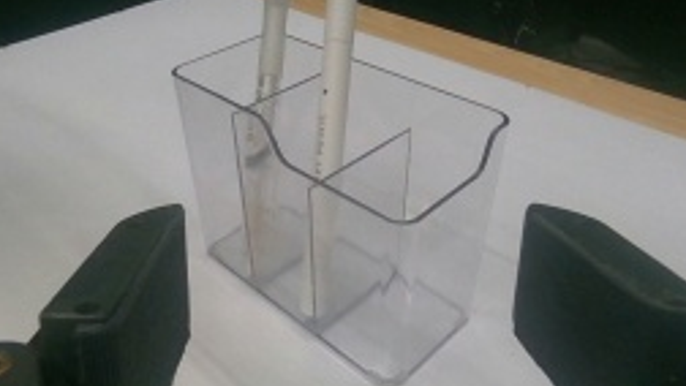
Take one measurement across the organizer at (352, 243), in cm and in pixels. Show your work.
Real span ≈ 13.1 cm
Opposite edges: (192, 161), (480, 261)
Span in the image = √((480 - 192)² + (261 - 161)²) = 305 px
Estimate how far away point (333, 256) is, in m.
0.221
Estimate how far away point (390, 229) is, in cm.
18.9
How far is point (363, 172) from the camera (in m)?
0.232
